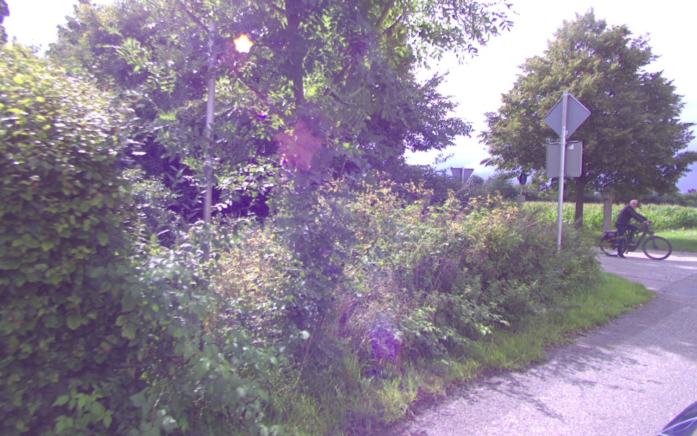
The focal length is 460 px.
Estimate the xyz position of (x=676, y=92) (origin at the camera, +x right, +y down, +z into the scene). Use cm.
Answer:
(1364, -508, 2058)

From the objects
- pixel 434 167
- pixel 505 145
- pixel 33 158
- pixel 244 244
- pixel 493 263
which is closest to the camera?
pixel 33 158

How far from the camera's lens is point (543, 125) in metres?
21.3

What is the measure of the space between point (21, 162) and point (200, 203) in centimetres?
99

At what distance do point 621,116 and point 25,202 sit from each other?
22.7 meters

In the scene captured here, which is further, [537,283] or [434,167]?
[434,167]

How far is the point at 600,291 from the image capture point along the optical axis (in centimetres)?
826

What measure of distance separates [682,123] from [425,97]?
2331 cm

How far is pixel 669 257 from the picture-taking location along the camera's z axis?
15.1 m

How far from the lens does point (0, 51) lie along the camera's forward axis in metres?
2.59

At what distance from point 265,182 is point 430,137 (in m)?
9.31

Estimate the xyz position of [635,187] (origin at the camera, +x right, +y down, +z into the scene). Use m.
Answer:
(13.76, -1.45, 23.68)

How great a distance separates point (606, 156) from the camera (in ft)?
65.9

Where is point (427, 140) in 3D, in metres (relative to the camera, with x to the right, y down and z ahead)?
(2.14, -2.06, 12.87)

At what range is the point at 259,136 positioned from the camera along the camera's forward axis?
363 centimetres

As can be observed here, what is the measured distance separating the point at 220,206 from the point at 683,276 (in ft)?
36.9

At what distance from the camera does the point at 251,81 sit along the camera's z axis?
3.17m

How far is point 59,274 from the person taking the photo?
8.95 metres

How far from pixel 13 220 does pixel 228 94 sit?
2.68 meters

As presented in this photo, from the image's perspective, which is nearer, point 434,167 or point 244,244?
point 244,244

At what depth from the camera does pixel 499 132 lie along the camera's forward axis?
2274 centimetres

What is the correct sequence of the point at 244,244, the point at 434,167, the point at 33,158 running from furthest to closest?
the point at 434,167
the point at 244,244
the point at 33,158
